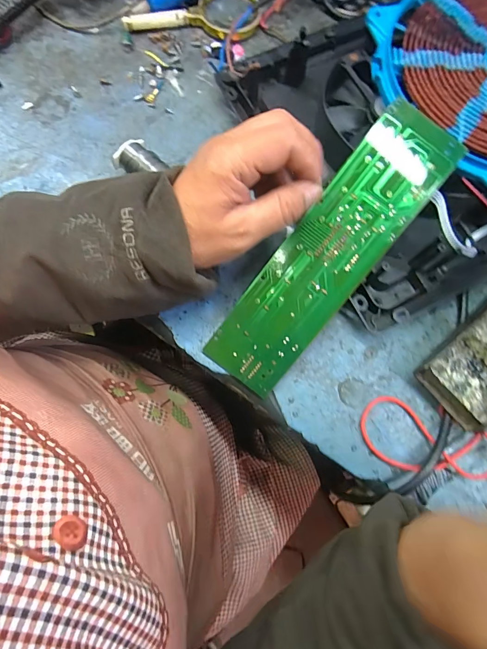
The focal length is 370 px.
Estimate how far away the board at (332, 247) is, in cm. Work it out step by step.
Endpoints: (432, 121), (234, 377)
Real span ≈ 26.7 cm
Span in pixels = √((432 - 234)² + (377 - 121)²) = 324 px
Depth = focal length · real span / span in pixels = 370 · 26.7 / 324 = 30.5 cm
